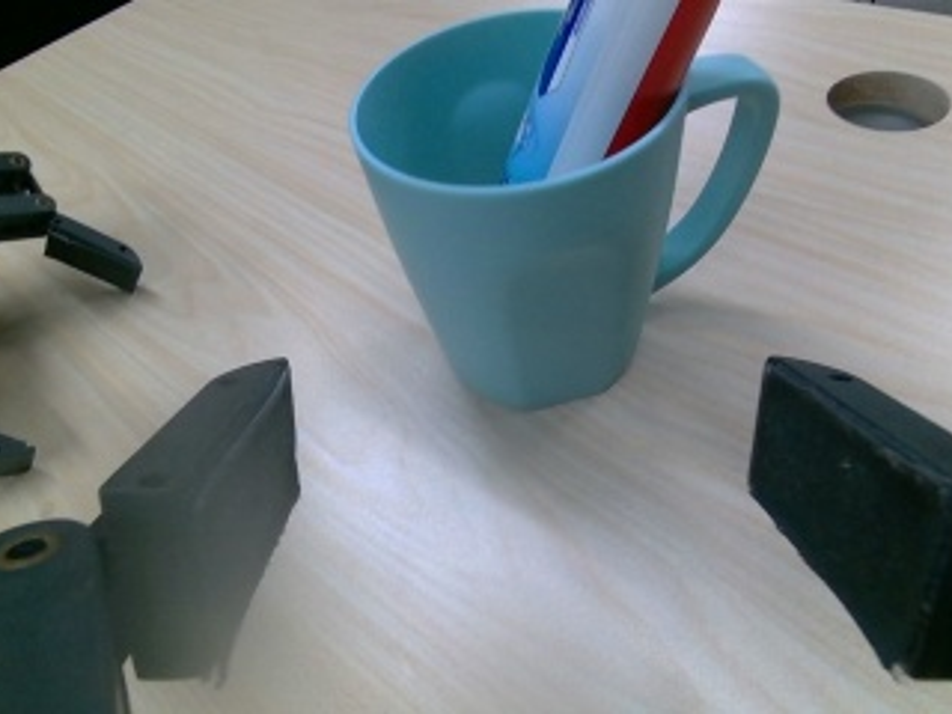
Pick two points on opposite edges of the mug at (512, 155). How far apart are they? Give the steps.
Physical size: about 11.6 cm
Edge pixels: (387, 67), (679, 273)
Size in the image = sqrt((679 - 387)^2 + (273 - 67)^2) = 357 px
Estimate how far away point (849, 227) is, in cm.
25.4
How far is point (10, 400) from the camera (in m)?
0.27
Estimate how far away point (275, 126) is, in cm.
37.3
